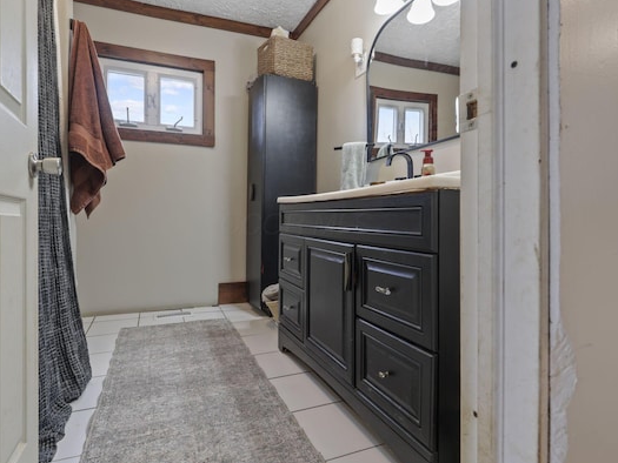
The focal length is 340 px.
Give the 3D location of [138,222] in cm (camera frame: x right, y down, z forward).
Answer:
(-137, -7, 272)

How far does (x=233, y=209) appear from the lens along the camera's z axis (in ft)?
9.89

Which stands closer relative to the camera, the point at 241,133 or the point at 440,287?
the point at 440,287

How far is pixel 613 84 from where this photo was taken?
1.64 feet

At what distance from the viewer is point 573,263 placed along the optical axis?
47 cm

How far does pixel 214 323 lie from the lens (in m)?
2.49

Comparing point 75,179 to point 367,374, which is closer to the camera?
point 367,374

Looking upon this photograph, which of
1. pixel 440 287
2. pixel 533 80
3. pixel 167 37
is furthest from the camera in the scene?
pixel 167 37

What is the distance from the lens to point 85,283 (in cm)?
256

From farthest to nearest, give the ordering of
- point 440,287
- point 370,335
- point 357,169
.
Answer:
point 357,169 > point 370,335 > point 440,287

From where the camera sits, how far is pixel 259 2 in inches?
105

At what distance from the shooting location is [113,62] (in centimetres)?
265

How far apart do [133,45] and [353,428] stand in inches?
119

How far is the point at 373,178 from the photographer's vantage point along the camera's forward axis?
2138mm

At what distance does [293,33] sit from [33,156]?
9.37ft

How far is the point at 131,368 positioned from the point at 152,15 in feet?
8.62

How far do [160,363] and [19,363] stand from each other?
116cm

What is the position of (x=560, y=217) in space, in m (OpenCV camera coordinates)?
(0.33, -0.02, 0.47)

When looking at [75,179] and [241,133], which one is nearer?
[75,179]

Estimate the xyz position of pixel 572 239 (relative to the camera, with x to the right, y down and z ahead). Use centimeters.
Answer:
(35, 1, 47)

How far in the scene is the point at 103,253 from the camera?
2.61 meters

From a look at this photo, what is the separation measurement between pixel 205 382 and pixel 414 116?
1691 mm

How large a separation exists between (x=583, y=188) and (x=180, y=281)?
9.28 feet
